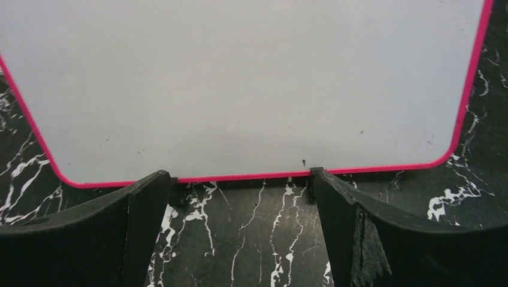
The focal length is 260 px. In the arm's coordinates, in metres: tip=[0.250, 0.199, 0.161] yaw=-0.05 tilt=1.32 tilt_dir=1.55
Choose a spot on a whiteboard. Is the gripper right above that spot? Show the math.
Whiteboard: pixel (219, 89)
Where the gripper would land: (262, 220)
Offset right in the image: about -0.027 m
Offset up in the image: about 0.098 m
Image right, in the arm's axes = (cos(yaw), sin(yaw)) = (cos(-0.05), sin(-0.05)) = (0.999, -0.050)
Image up, in the arm's axes = (-sin(yaw), cos(yaw)) = (0.050, 0.999)
Move = offset right * image right + offset up * image up = -0.027 * (0.999, -0.050) + 0.098 * (0.050, 0.999) = (-0.022, 0.099) m
New position = tip + move = (0.250, 0.199) + (-0.022, 0.099) = (0.228, 0.298) m
Length of the move = sqrt((-0.022)^2 + 0.099^2) = 0.101 m
Lined up (within 0.02 m)? 0.101 >= 0.02, so no
